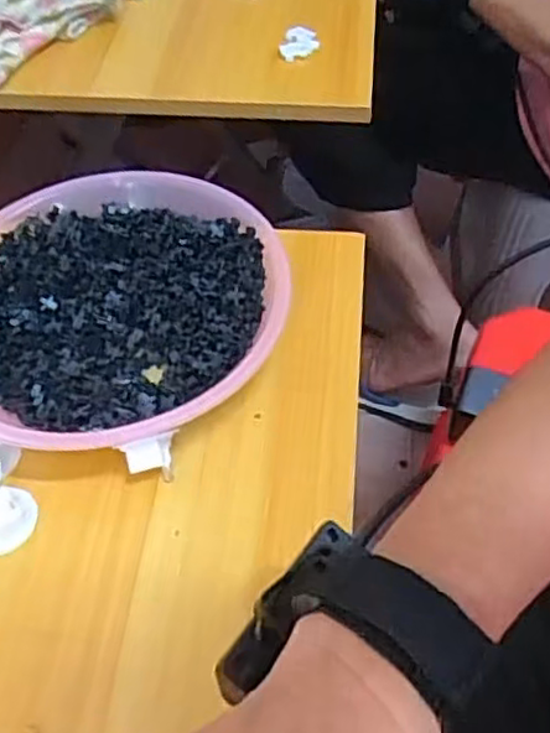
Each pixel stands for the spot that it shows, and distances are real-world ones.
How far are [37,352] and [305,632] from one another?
24.4cm

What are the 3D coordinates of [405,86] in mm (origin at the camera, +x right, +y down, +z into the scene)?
(133, -285, 772)

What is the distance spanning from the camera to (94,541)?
0.384 meters

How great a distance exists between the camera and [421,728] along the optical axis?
0.765ft

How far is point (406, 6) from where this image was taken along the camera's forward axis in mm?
708

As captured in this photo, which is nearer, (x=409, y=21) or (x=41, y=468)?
(x=41, y=468)

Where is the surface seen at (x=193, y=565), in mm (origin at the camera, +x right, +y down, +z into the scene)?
(-37, 90, 377)

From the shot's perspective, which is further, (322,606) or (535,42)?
(535,42)

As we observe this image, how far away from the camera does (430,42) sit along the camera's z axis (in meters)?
0.729

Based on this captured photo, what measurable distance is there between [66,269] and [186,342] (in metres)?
0.096

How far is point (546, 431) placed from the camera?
28.1cm

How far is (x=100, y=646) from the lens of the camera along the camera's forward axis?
35.5 centimetres

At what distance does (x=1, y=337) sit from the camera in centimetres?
43.7

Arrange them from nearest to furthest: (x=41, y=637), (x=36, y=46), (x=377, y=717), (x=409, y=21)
(x=377, y=717)
(x=41, y=637)
(x=36, y=46)
(x=409, y=21)

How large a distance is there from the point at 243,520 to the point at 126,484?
6.0cm

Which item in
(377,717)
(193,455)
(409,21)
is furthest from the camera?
(409,21)

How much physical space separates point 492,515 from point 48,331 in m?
0.274

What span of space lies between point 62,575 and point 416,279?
2.004 feet

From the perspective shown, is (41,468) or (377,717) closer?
(377,717)

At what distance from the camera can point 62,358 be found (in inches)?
16.99

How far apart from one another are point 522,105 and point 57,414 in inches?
22.17

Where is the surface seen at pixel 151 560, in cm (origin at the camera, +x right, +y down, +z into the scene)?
(-5.6, 8.7, 37.8)

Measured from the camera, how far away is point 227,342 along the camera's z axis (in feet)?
1.377
